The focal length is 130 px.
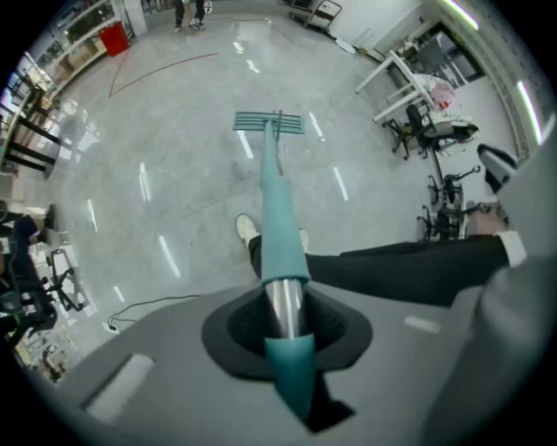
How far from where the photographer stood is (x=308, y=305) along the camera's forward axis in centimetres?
8.7

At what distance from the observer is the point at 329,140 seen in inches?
36.70

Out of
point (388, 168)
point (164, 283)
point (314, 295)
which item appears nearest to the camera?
point (314, 295)

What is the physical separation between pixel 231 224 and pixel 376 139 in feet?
5.691

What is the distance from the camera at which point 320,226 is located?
885 mm

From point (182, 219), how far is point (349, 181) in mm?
1210

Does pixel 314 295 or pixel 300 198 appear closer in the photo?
pixel 314 295

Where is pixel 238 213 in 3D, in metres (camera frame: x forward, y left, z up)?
(0.729, 0.229, 0.036)

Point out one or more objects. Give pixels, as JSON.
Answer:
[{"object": "thin cable", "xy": [139, 303]}]

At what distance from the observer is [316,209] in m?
0.877

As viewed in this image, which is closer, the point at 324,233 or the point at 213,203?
the point at 213,203

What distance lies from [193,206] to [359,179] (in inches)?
49.68

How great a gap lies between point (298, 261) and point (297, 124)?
0.653m

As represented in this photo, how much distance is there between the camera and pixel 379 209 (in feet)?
3.587

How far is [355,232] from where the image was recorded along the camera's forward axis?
0.985 m

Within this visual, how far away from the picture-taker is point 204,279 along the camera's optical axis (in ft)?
2.143

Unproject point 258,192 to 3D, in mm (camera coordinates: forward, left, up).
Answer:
(765, 119, 168)

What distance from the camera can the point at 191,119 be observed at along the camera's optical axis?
2.057 feet
